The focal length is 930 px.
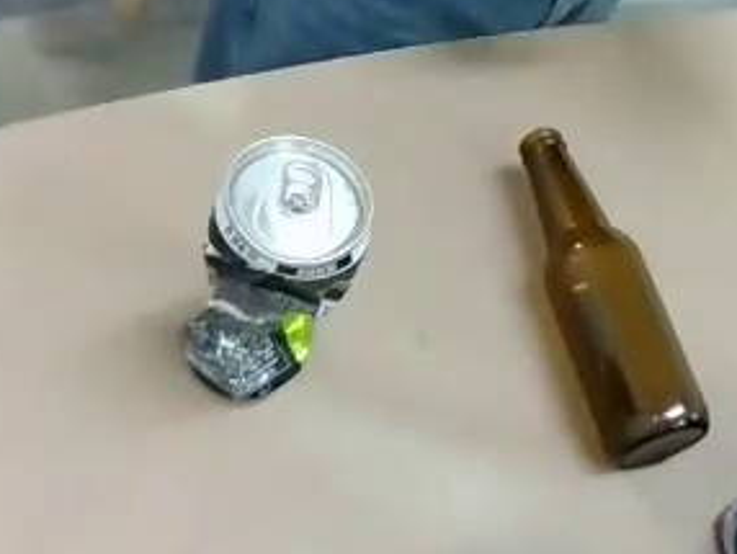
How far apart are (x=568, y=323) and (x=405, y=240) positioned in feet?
0.315

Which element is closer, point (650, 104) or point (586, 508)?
point (586, 508)

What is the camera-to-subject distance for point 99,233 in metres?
0.449

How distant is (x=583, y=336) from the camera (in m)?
0.455

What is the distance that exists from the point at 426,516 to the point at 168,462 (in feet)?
0.387

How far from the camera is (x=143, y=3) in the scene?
70.74 inches

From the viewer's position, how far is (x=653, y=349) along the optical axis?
0.438m

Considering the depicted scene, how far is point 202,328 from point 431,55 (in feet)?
0.902

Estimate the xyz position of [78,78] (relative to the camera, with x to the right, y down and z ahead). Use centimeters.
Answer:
(-53.0, -37.1, 164.4)

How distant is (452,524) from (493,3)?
40.4 centimetres

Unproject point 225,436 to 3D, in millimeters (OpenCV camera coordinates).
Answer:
(-64, 70, 407)

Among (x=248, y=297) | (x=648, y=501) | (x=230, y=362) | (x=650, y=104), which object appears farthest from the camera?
(x=650, y=104)

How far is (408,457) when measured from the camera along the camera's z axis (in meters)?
0.425

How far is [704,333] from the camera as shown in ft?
1.701

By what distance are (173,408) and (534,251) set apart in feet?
0.725

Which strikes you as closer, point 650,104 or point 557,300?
point 557,300

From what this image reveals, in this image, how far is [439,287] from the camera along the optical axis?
19.05 inches

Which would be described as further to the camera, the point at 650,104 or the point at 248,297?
the point at 650,104

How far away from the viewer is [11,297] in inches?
16.38

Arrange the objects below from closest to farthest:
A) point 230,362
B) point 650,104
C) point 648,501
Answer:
point 230,362
point 648,501
point 650,104

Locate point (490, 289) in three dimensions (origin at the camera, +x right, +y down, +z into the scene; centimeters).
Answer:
(6.5, 0.6, 49.2)

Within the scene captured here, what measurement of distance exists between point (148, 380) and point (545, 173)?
0.240 m

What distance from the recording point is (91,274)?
0.435m
